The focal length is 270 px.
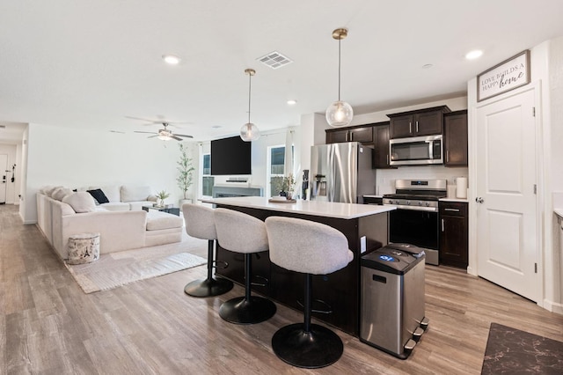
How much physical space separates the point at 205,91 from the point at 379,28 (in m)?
2.65

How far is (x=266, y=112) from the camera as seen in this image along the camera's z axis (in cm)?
526

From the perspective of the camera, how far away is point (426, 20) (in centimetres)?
227

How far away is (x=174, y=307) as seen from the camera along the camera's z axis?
2.53 meters

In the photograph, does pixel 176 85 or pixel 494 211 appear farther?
pixel 176 85

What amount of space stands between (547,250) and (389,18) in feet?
8.64

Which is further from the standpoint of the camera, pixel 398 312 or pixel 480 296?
pixel 480 296

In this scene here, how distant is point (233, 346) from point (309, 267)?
831 millimetres

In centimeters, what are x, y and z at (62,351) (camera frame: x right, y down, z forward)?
(-151, 113, 187)

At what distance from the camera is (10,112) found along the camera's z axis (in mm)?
5363

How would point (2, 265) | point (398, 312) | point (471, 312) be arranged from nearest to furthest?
point (398, 312), point (471, 312), point (2, 265)

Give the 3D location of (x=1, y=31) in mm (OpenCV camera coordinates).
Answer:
(-2546, -1419, 2461)

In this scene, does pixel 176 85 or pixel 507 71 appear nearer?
pixel 507 71

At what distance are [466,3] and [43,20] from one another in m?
3.45

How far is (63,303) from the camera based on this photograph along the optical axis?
8.45ft

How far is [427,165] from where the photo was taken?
13.7 feet

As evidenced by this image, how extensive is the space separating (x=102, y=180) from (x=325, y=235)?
7.96 metres

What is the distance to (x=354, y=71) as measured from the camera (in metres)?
3.32

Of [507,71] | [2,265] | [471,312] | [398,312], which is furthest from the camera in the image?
[2,265]

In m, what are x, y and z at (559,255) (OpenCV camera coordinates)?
(2.61, 0.64, 2.54)

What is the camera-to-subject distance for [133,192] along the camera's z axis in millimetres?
7664

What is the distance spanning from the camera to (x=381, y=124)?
15.3ft

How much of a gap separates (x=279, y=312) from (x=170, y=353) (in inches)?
37.9
